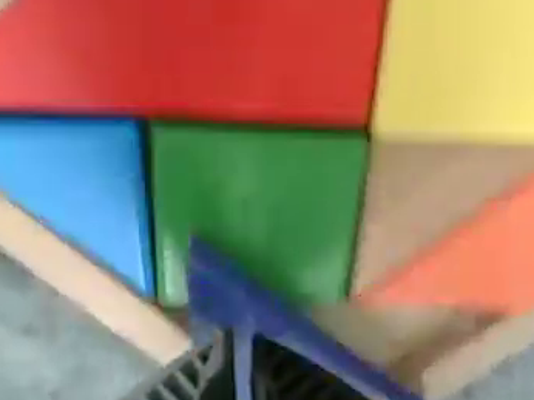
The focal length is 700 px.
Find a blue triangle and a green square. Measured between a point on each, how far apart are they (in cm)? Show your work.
Blue triangle: pixel (73, 172), depth ≈ 11.7 cm
Green square: pixel (272, 195), depth ≈ 12.0 cm
Difference in the image plane ≈ 3.3 cm
Depth difference = 12.0 − 11.7 = 0.3 cm
Total distance = √(difference in the image plane² + depth difference²) = √(3.3² + 0.3²) = 3.3 cm
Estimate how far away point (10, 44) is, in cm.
10.5
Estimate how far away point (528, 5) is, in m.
0.10
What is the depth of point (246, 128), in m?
0.11
